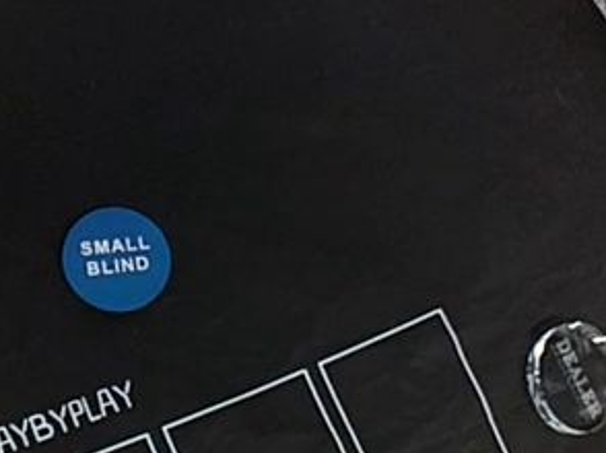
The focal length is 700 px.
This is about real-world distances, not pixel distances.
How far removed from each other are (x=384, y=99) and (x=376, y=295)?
11.3cm

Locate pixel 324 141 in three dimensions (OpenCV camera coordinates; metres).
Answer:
(0.011, -0.044, 0.361)

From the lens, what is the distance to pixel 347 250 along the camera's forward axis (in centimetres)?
34.1

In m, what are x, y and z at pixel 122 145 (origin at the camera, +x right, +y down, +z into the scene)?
(-0.086, -0.039, 0.326)

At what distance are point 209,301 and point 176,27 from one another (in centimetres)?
15.0

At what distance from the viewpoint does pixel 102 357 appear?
288mm

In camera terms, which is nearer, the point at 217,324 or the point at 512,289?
the point at 217,324

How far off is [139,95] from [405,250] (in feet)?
0.504

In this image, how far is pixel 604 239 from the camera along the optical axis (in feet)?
1.295

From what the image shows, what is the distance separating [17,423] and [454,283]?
21.9 cm

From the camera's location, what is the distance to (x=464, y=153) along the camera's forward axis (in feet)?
1.263

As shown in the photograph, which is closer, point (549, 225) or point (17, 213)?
point (17, 213)

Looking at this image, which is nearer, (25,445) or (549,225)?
(25,445)

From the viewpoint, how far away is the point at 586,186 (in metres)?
0.405

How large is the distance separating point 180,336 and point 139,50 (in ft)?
0.492

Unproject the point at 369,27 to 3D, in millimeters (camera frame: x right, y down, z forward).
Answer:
(39, -116, 399)

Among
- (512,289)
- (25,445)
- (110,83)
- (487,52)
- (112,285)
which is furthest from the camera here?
(487,52)

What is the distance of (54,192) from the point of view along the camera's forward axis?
30.7cm

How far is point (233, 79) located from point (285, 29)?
0.047 m

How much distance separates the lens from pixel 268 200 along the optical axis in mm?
338

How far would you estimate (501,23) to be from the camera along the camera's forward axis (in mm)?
436

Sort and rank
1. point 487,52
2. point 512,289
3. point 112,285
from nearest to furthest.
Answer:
point 112,285 < point 512,289 < point 487,52

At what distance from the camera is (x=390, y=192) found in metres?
0.360
